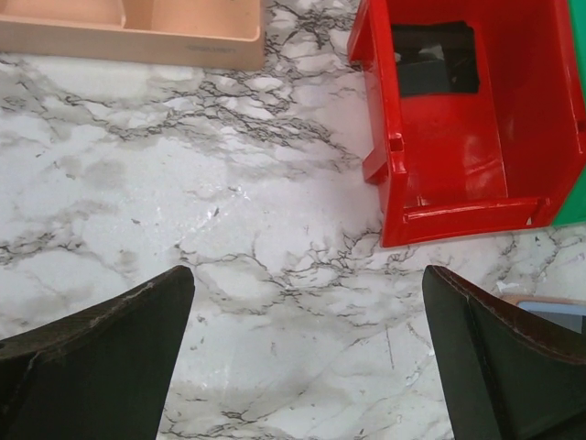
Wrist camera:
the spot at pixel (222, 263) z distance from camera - 28.3 centimeters
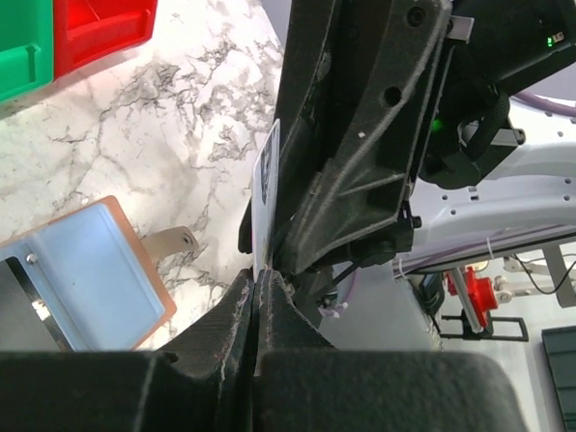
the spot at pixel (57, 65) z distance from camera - 26.0 centimeters
